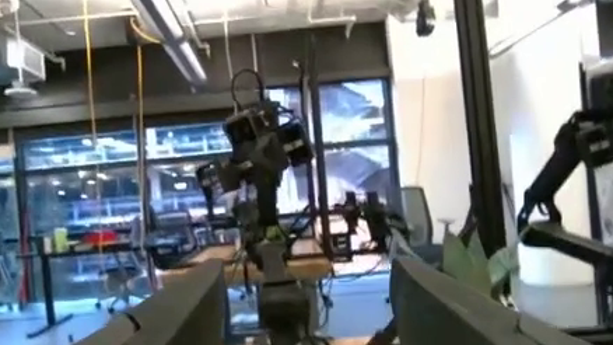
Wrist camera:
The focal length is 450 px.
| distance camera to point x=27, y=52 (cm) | 461 |
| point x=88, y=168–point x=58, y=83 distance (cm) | 106 |
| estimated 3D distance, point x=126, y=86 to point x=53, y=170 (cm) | 128 |
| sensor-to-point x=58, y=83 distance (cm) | 505 |
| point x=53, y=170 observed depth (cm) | 497 |
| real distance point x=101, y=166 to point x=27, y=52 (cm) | 140 |
